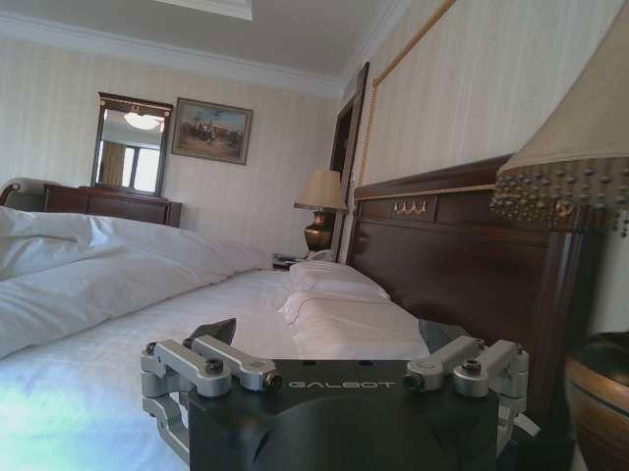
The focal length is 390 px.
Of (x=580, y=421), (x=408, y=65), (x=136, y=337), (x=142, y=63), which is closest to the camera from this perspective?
(x=580, y=421)

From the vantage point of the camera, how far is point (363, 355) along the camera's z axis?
0.86 metres

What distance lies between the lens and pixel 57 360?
2.621 feet

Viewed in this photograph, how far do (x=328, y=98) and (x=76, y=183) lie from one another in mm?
2856

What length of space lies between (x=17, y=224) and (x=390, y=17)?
2571 millimetres

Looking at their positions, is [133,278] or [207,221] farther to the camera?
[207,221]

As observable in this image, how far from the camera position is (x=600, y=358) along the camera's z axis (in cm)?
39.8

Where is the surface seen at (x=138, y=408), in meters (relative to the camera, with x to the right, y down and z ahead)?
(-0.320, 0.318, 0.712)

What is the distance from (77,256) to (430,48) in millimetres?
1727

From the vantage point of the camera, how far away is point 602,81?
13.87 inches

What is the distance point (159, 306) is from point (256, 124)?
3257 millimetres

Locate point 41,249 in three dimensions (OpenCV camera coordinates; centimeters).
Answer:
(-70.9, 2.9, 101.0)

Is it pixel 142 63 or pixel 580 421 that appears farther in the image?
pixel 142 63

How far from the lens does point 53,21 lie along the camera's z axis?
3766mm

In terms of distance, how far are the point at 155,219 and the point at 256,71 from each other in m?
1.92

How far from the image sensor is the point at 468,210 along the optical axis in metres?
1.19

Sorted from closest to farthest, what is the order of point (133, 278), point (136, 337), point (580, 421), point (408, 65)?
point (580, 421), point (136, 337), point (133, 278), point (408, 65)

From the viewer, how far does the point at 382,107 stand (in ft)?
8.25

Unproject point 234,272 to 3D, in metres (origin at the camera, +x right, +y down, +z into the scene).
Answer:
(-0.392, 0.175, 2.004)

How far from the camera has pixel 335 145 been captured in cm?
420.7

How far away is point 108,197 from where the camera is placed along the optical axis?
363.2cm

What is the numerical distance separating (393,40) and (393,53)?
0.12 meters

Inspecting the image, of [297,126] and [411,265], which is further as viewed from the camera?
[297,126]
